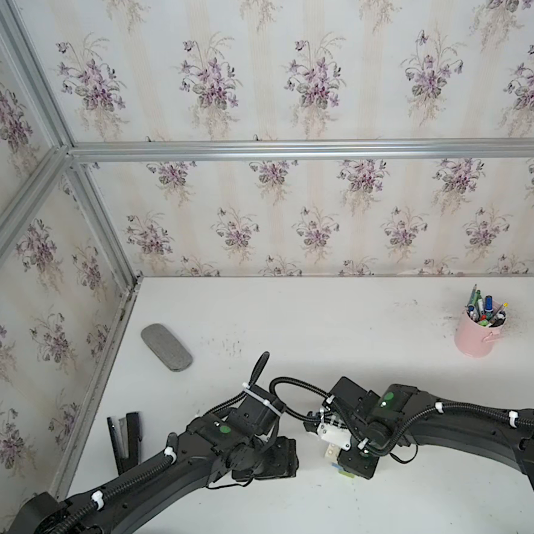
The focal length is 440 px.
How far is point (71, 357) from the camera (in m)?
0.990
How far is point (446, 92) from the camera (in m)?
0.906
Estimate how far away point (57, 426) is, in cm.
93.5
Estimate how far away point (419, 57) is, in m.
0.860
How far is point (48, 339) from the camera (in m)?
0.913
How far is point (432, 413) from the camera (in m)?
0.580
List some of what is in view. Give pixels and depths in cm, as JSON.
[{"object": "grey oval eraser", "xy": [157, 337], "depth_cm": 105.0}, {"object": "black stapler", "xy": [125, 431], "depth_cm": 90.3}, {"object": "pink pen cup", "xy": [477, 329], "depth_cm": 98.3}]
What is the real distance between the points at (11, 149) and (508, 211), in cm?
108.0
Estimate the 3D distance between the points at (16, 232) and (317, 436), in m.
0.629
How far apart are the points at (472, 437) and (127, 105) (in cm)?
90.2
